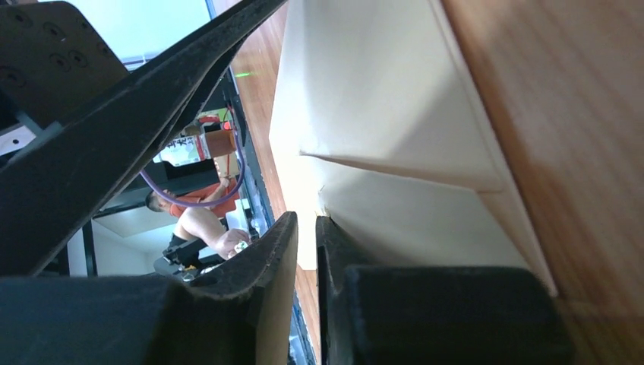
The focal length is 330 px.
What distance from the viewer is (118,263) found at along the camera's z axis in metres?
3.796

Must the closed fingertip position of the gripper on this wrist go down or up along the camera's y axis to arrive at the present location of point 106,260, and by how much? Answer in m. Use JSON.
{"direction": "down", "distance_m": 0.910}

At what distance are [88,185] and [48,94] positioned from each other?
45 mm

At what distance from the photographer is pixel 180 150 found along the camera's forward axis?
2.973 ft

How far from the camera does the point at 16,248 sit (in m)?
0.070

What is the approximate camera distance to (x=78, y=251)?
3656 mm

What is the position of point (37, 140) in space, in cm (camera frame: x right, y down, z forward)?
(-6.7, -1.0, 7.6)

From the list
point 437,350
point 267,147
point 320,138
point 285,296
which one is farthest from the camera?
point 267,147

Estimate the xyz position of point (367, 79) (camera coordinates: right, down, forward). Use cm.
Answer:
(1.3, -2.6, 8.4)

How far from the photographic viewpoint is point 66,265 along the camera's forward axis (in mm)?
3592

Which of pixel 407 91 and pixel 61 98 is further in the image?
pixel 61 98

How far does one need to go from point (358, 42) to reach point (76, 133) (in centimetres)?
7.4

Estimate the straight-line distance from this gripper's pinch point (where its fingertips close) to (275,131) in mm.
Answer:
101

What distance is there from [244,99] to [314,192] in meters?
0.300

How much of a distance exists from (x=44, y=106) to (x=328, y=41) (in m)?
0.090

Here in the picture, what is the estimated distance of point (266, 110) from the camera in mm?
269

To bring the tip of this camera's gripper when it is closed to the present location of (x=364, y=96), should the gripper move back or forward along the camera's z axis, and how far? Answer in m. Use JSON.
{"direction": "back", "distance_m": 0.061}

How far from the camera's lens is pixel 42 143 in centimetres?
7.5

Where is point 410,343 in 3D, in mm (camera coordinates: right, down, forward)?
(8, 15, 29)

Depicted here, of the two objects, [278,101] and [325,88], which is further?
[278,101]

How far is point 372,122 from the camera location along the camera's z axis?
0.289 feet

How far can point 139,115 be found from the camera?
0.088m

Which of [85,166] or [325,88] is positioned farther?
[325,88]

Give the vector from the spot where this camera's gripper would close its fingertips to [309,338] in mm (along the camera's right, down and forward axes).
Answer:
(-5, 171, 241)

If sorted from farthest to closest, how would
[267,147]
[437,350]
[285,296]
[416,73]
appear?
[267,147]
[285,296]
[416,73]
[437,350]

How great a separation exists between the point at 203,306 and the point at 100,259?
179.38 inches

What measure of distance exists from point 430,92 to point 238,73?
38.7 centimetres
